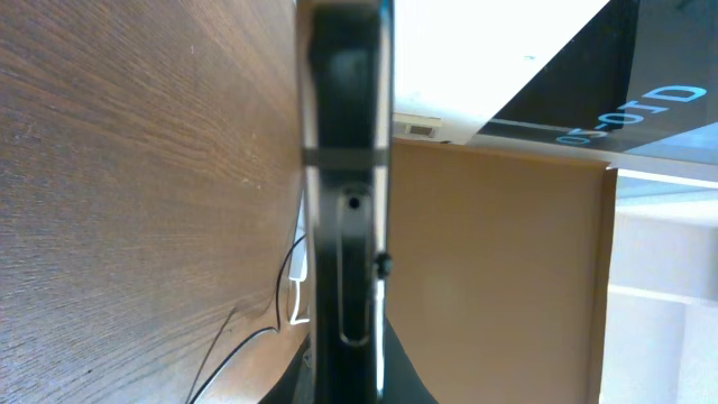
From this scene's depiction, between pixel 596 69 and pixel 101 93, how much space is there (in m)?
0.735

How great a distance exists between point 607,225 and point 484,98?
603 mm

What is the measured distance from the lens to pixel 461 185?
1.076 m

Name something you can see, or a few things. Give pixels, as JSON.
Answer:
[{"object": "phone", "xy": [348, 213]}]

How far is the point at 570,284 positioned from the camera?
101.9cm

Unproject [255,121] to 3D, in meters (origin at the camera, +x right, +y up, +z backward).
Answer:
(-0.119, 0.092, -0.413)

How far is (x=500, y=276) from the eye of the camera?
1.029m

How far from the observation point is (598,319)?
0.996 metres

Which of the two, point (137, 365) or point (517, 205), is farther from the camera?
point (517, 205)

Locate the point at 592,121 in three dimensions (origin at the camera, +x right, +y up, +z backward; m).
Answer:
(0.570, 0.198, -0.883)

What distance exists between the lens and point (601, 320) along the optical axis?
3.267 ft

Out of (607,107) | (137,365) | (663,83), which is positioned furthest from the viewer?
(607,107)

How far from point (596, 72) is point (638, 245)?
6.816 feet

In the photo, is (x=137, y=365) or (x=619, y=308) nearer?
(x=137, y=365)

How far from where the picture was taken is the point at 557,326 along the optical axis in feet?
3.301

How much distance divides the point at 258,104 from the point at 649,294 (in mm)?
2864

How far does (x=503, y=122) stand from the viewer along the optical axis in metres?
1.091

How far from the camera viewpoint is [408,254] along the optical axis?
1.052 meters
